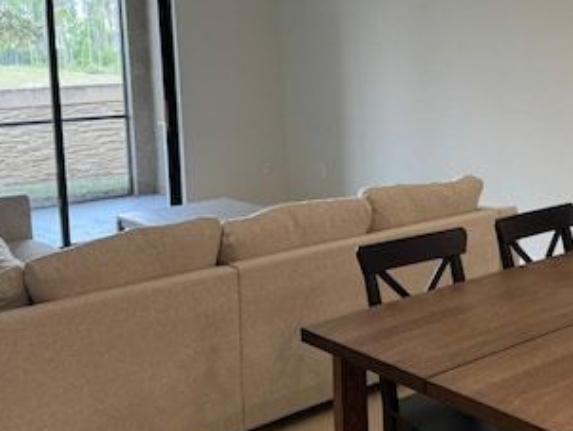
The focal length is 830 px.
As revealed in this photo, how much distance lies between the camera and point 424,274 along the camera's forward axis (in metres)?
3.42

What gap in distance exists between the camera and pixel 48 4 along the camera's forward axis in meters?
6.21

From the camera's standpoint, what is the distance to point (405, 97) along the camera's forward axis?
5.91 metres

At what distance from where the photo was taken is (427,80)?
5.69 m

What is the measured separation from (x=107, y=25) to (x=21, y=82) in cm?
79

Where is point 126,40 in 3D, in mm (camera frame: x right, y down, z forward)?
(-1238, -1373, 6631)

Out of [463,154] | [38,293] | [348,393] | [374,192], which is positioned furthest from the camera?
[463,154]

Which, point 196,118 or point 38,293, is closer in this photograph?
point 38,293

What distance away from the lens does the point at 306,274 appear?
314 centimetres

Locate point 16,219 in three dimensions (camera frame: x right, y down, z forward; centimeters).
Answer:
(-149, 1, 493)

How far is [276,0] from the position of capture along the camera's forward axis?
7039mm

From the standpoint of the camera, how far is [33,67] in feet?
20.5

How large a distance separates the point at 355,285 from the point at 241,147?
155 inches

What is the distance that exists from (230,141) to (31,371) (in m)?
4.45

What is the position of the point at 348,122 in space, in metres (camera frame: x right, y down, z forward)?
(0.49, -0.74, 6.52)

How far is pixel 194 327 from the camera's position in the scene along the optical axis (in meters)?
2.95

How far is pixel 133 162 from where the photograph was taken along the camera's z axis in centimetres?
682

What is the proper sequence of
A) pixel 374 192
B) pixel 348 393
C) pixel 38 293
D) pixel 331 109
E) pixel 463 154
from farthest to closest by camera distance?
1. pixel 331 109
2. pixel 463 154
3. pixel 374 192
4. pixel 38 293
5. pixel 348 393

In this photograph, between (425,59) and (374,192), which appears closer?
(374,192)

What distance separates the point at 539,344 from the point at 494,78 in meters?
3.52

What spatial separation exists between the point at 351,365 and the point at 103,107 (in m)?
4.79

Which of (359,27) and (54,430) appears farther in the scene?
(359,27)

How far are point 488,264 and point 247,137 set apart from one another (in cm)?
377
